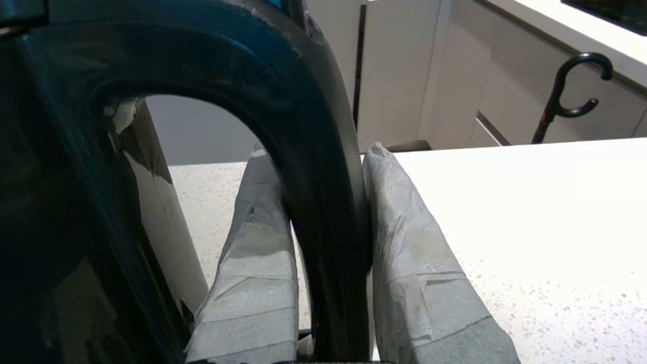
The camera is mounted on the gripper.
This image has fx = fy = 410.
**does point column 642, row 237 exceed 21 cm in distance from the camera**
yes

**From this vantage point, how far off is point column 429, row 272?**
~8.4 cm

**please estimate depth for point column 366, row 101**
~170.1 cm

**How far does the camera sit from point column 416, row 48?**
~163.6 cm

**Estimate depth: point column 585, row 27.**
~101.7 cm

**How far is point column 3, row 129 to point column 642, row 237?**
~52.3 cm

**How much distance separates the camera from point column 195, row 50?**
~8.1 cm

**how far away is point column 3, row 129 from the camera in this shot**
~8.1 cm

